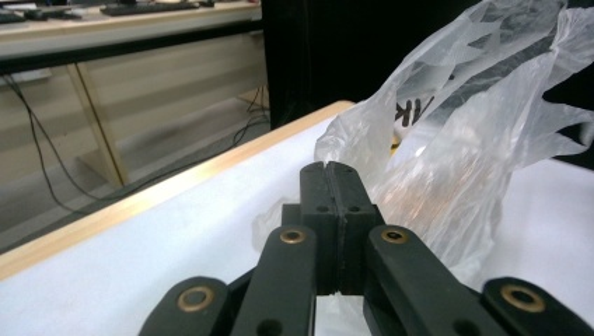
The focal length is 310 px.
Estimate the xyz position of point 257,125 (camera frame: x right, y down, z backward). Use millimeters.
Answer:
(-287, -308, -2179)

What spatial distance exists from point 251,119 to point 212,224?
187.9 centimetres

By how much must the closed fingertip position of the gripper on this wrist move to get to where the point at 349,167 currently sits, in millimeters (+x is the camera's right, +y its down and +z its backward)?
(11, -8, -5)

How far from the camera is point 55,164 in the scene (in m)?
1.246

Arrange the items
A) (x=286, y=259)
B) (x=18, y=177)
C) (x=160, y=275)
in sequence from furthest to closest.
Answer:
(x=18, y=177), (x=160, y=275), (x=286, y=259)

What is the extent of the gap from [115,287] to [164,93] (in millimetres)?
1435

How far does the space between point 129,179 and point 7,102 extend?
61.4 centimetres

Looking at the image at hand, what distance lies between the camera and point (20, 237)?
4.023ft

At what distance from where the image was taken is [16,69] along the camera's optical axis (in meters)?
0.804

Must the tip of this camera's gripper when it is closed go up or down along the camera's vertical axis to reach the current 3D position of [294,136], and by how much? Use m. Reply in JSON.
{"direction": "up", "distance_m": 0.069}

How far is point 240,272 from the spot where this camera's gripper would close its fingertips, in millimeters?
260

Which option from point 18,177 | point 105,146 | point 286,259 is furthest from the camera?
point 105,146

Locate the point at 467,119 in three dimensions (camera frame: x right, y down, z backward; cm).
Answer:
(10.0, -2.9, -17.9)

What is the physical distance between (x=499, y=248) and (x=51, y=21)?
162.3 centimetres

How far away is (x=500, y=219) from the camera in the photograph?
0.404m

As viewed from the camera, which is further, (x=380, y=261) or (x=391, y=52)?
(x=391, y=52)

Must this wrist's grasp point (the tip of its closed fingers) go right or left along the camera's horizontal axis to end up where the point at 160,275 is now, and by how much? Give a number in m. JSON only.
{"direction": "left", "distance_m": 0.160}

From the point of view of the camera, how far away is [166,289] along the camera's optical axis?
319 mm

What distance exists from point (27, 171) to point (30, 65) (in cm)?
56.4

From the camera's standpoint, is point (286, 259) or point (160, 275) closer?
point (286, 259)

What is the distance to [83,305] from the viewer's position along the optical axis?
0.302 meters

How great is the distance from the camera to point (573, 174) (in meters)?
0.498

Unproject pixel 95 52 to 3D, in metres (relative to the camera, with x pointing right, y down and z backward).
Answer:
(-0.612, -0.353, -0.918)

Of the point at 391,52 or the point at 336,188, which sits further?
the point at 391,52

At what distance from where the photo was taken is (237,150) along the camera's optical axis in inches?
22.13

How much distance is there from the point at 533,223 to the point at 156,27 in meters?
1.275

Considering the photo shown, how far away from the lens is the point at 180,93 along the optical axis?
64.47 inches
